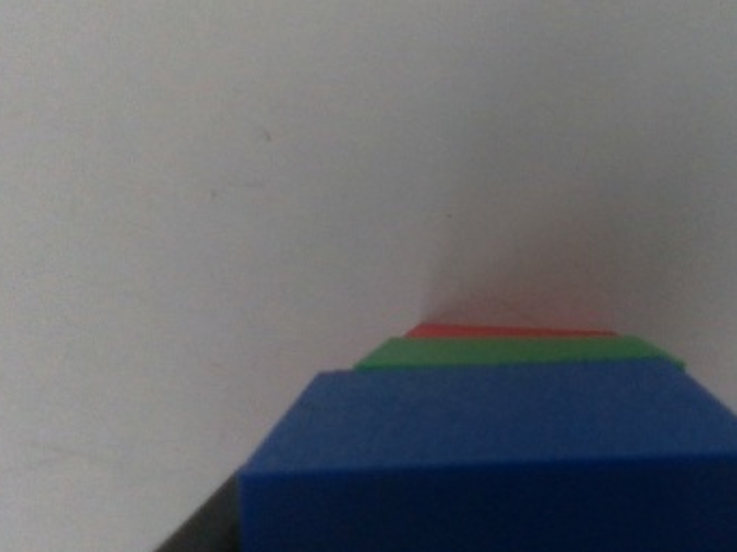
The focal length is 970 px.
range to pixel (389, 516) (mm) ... 107
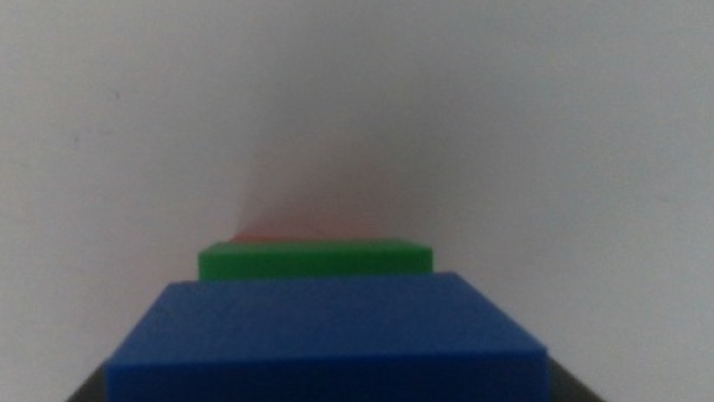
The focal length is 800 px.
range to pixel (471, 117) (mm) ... 280
